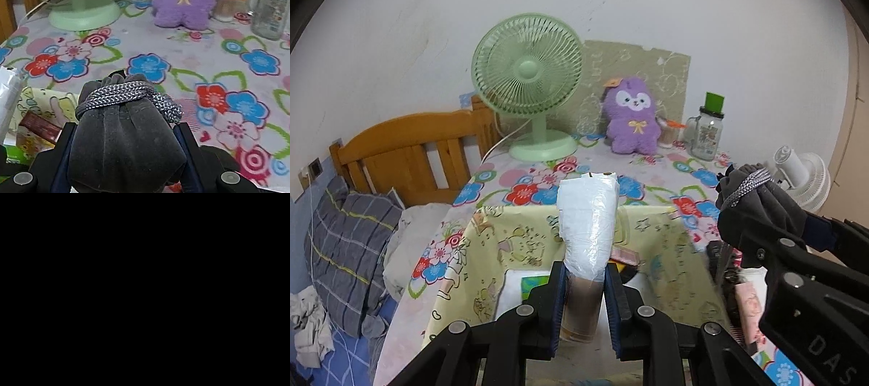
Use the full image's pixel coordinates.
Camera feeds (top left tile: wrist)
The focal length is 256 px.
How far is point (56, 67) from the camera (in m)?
0.44
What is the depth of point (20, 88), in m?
0.17
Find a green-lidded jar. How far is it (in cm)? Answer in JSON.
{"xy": [272, 5], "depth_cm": 46.8}
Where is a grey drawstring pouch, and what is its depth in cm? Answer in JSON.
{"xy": [126, 154], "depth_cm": 9.2}
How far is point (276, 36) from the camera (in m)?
0.50
